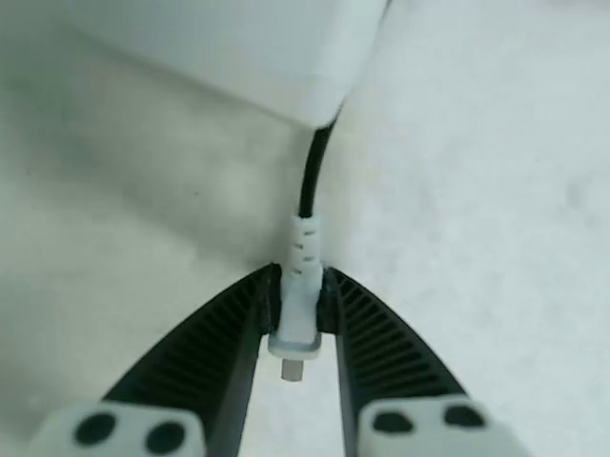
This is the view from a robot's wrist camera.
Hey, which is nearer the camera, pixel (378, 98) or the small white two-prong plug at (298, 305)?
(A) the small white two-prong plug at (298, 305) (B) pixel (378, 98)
B
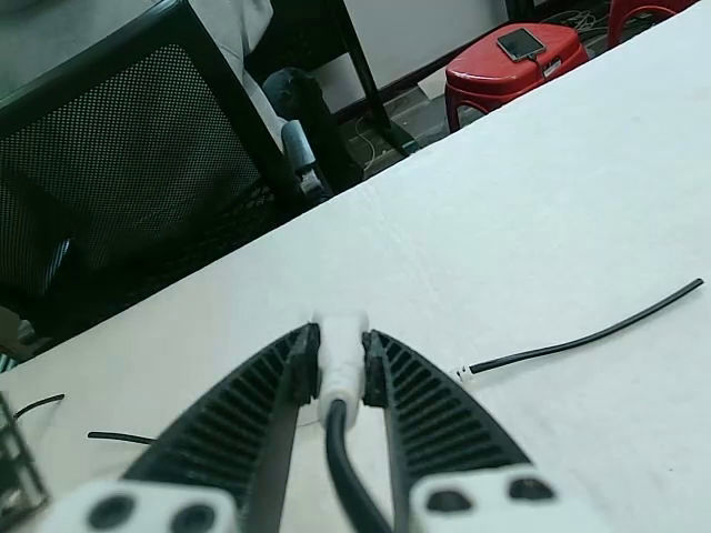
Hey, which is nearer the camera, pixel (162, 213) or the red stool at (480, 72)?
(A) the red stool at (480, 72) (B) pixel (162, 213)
B
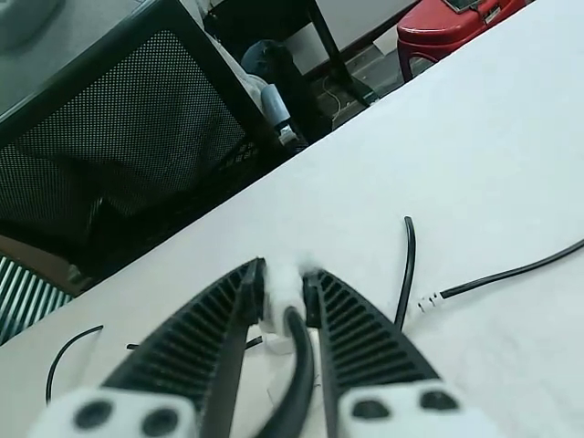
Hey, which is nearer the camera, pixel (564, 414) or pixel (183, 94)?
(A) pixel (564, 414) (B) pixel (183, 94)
A
